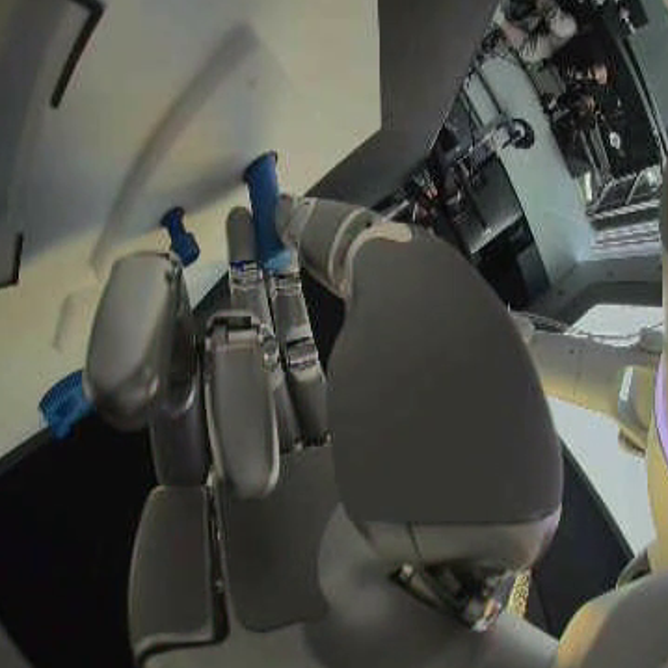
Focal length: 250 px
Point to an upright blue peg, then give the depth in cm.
(261,200), 12 cm
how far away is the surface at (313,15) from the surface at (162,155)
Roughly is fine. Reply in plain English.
Just about 7 cm.
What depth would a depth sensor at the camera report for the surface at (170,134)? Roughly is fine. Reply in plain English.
Its depth is about 6 cm.
